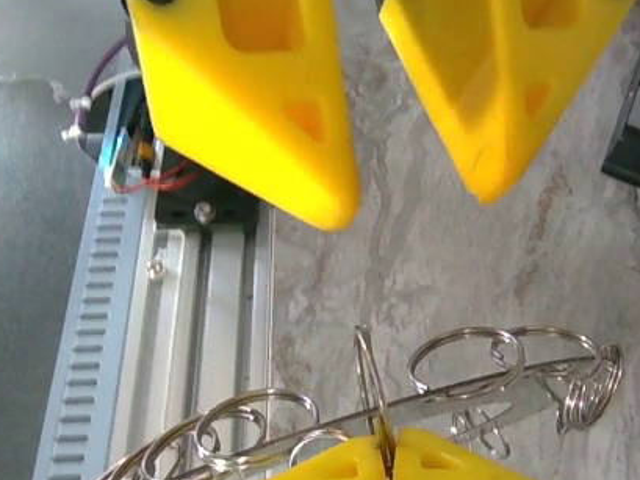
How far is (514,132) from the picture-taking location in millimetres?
89

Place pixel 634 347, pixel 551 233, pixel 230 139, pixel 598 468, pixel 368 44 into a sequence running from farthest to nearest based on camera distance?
pixel 368 44
pixel 551 233
pixel 634 347
pixel 598 468
pixel 230 139

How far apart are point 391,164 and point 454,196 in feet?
0.174

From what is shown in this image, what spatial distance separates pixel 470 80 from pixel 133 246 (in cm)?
36.8

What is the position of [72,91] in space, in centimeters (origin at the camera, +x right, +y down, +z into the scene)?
(-19.3, -11.7, 49.9)

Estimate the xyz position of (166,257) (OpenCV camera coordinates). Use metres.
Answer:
(-0.103, 0.012, 0.427)

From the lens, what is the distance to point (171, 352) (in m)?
0.394

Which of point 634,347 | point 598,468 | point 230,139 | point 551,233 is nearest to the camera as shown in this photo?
point 230,139

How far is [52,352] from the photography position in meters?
0.397

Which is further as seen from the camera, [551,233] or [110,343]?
[551,233]

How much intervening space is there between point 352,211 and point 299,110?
0.052 feet

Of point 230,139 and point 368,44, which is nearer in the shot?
point 230,139

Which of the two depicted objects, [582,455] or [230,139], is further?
[582,455]

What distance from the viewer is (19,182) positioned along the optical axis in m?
0.460

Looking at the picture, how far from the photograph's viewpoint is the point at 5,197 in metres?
0.454

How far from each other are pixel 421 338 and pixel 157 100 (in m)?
0.326

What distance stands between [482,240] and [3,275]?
1.064 feet

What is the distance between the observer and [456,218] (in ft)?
1.427

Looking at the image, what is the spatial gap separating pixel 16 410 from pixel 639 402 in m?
0.380

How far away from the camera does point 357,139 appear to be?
1.547ft

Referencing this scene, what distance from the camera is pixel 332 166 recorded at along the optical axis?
8.4cm

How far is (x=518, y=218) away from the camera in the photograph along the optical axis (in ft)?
1.422

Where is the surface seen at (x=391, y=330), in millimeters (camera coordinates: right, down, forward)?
(47, 59, 395)
